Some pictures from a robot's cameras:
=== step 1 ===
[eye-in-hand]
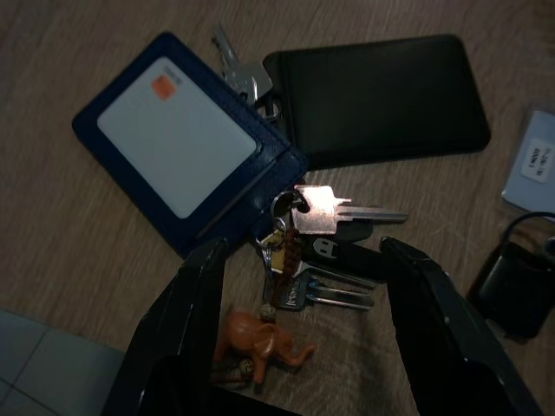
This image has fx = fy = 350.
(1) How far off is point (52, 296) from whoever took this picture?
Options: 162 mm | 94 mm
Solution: 162 mm
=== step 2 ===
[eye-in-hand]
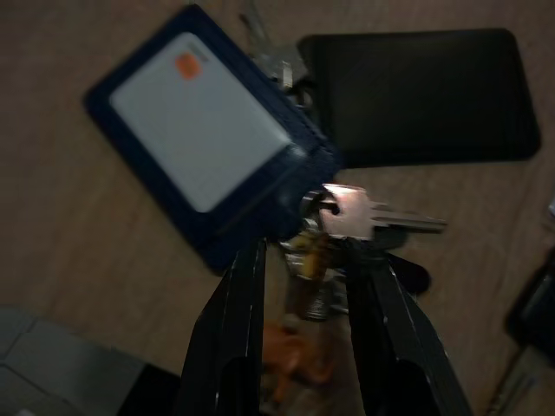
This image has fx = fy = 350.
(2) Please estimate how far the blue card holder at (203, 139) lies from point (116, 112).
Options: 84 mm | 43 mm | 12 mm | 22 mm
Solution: 43 mm
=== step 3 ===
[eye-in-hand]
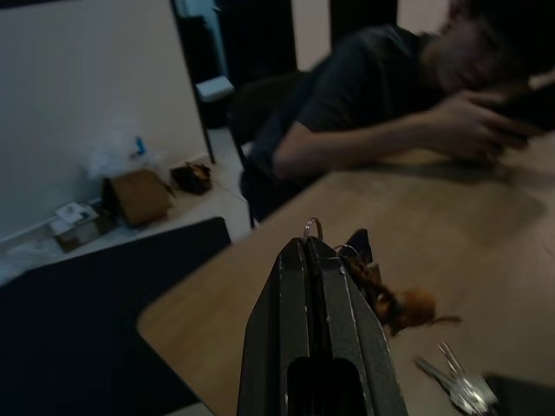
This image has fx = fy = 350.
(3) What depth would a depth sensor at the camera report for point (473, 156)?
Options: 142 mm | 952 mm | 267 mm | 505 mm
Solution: 505 mm
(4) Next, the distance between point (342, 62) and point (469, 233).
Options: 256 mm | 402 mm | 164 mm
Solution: 402 mm
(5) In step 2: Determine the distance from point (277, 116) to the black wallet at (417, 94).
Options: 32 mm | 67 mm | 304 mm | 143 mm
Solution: 67 mm
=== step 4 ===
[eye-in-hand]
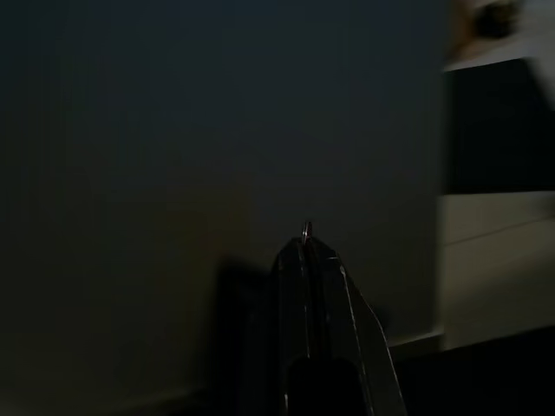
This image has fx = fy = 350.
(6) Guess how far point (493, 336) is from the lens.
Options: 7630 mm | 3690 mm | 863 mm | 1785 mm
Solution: 863 mm
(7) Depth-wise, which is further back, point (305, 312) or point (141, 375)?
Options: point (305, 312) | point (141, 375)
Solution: point (141, 375)
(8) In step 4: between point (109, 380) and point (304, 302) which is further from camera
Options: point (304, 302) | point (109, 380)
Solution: point (109, 380)
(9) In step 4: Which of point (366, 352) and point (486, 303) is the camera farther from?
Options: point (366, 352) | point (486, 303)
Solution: point (486, 303)
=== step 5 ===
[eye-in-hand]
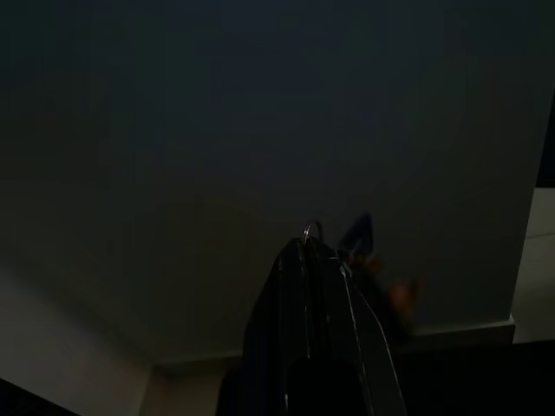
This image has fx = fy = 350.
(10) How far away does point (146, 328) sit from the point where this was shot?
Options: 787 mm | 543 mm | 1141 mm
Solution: 787 mm
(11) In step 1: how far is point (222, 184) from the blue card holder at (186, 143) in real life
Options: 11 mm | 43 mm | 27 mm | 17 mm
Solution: 27 mm
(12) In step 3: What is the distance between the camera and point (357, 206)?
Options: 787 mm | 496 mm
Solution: 496 mm
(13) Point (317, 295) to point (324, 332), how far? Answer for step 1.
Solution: 17 mm.
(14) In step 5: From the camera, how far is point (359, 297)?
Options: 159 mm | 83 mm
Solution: 83 mm
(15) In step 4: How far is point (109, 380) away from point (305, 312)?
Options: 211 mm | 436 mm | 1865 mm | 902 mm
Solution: 902 mm
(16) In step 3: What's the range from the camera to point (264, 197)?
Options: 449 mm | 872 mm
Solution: 872 mm
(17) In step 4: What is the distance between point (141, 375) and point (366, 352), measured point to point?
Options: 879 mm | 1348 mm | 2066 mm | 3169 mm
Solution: 879 mm
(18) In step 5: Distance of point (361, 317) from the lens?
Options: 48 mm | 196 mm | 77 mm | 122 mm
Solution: 77 mm
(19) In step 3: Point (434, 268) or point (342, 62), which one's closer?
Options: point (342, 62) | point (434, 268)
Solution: point (434, 268)
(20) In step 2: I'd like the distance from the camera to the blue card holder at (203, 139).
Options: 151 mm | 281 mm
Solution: 151 mm
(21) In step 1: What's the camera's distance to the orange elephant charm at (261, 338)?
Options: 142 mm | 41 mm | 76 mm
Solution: 142 mm
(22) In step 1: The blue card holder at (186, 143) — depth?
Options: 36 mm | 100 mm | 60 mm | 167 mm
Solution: 167 mm
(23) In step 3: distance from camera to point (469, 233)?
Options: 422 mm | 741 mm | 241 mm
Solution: 422 mm
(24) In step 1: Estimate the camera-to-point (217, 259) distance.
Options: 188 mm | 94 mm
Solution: 94 mm
